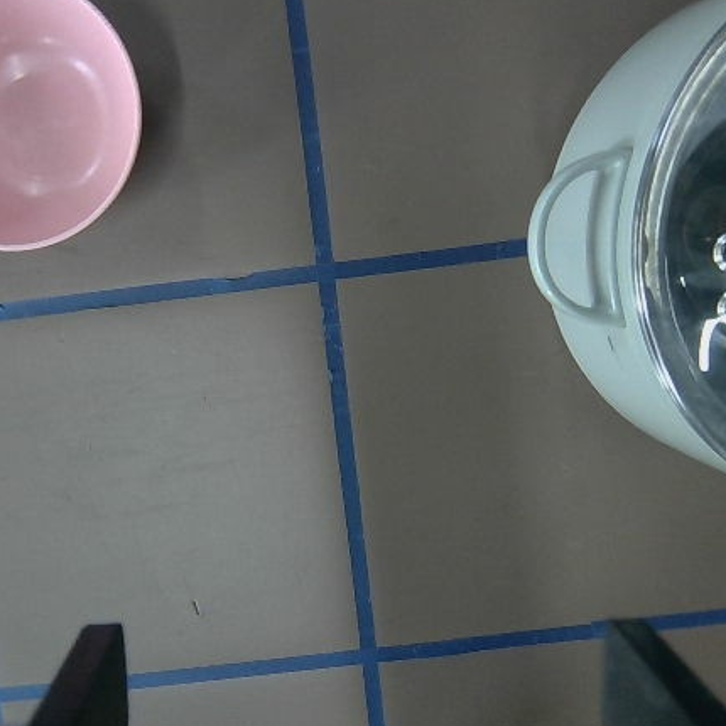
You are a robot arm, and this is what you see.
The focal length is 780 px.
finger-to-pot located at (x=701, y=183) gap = 34 cm
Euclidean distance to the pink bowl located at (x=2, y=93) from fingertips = 37 cm
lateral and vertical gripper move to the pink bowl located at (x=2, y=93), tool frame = 17 cm to the left, 17 cm up
